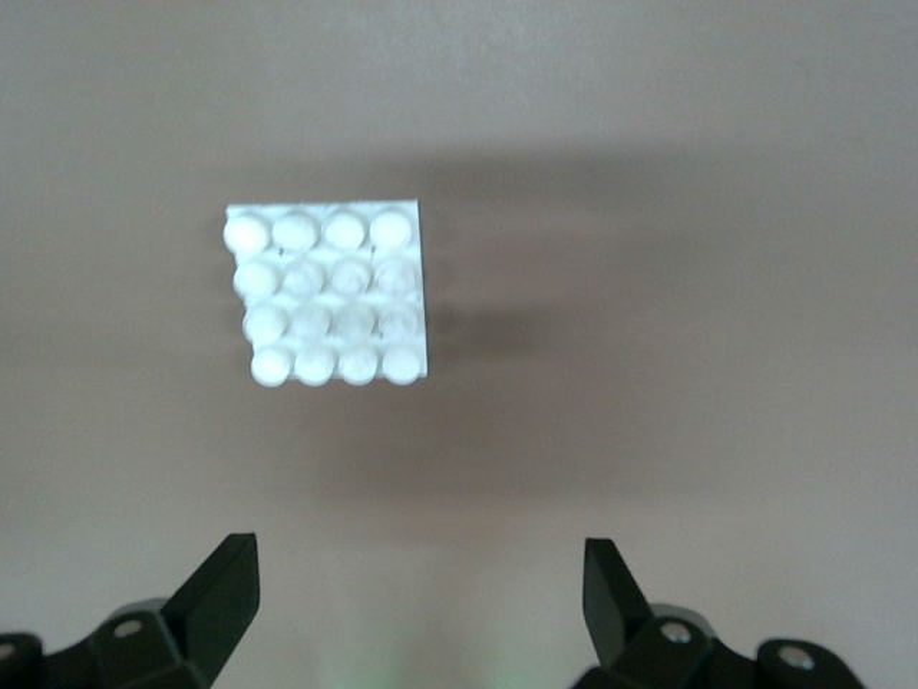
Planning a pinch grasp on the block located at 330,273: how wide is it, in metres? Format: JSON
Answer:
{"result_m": 0.127}
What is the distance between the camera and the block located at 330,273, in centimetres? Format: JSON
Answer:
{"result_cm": 38.1}
